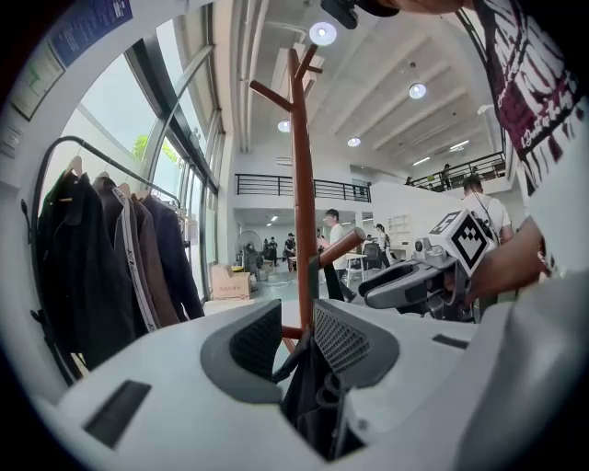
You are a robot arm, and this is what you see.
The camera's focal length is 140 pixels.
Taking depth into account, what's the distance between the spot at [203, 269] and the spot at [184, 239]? 91.7 cm
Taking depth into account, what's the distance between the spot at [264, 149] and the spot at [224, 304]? 512.8 cm
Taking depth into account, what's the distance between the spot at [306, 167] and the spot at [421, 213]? 574.6 cm
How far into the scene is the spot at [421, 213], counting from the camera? 386.7 cm
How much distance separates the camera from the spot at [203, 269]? 227.2 cm
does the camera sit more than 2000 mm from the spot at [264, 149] yes
